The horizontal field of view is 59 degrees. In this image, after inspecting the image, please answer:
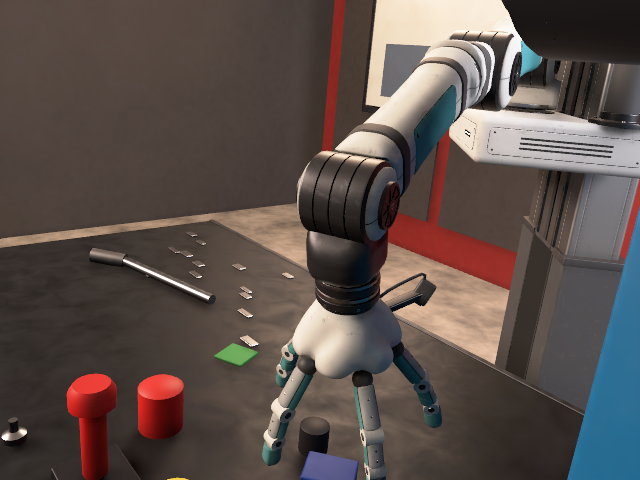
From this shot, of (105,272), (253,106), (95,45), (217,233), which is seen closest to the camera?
(105,272)

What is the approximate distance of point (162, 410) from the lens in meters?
0.662

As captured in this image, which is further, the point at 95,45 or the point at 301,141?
the point at 301,141

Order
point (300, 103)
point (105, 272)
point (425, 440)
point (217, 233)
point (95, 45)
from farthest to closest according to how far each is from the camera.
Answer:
1. point (300, 103)
2. point (95, 45)
3. point (217, 233)
4. point (105, 272)
5. point (425, 440)

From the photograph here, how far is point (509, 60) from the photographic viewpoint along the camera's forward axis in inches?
28.23

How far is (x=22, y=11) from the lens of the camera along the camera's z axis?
3226mm

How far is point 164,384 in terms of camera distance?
0.678 meters

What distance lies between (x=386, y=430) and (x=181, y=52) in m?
3.682

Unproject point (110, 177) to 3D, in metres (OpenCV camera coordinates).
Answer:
(-1.428, -0.426, 3.830)

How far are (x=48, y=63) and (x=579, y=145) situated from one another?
3.356m

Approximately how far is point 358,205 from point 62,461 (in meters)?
0.460

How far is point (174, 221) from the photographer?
4.144m

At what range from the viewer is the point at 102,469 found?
22.69 inches

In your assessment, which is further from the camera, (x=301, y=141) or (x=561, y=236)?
(x=301, y=141)

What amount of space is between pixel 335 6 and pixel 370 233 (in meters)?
4.113

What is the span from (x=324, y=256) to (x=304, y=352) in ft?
0.358

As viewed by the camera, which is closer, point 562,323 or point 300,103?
point 562,323

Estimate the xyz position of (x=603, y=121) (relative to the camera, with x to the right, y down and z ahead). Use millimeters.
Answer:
(445, -186, 882)

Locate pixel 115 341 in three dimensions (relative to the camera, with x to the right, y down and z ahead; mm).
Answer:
(-322, 160, 884)

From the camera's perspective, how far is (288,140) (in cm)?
471.0

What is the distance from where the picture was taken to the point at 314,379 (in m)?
0.828

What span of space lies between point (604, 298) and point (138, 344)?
2.717ft

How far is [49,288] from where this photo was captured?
3.444 feet
